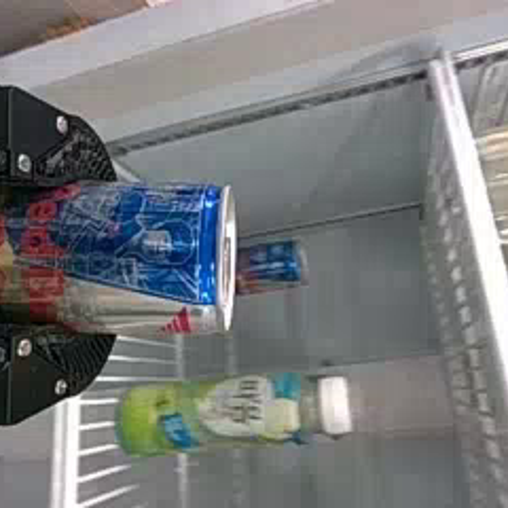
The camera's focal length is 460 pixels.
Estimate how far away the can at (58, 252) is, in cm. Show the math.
Actual size ≈ 4.3 cm
Edge pixels: (57, 323), (60, 189)
Size in pixels = √((60 − 57)² + (323 − 189)²) = 134 px
Distance from the camera = focal length × actual size / size in pixels = 460 × 4.3 / 134 = 14.8 cm
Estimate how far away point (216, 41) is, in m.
0.30
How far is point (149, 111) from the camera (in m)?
0.36
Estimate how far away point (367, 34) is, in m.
0.30
